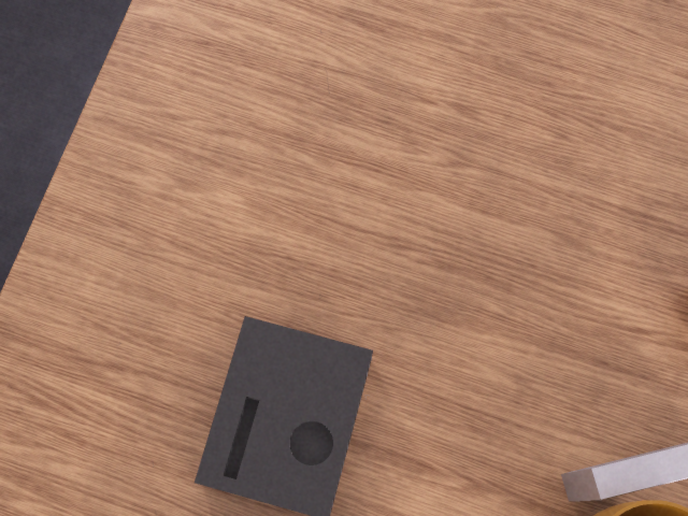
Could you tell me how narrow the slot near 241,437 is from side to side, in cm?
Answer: 1
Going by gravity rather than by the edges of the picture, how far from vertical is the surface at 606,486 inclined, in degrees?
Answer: 90
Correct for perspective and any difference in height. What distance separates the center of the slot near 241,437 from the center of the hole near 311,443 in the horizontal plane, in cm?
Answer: 5
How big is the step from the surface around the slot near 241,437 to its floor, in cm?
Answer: 1
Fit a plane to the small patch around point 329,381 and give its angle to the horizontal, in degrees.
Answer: 0
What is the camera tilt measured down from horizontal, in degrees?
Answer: 75
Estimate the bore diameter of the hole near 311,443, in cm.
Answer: 3
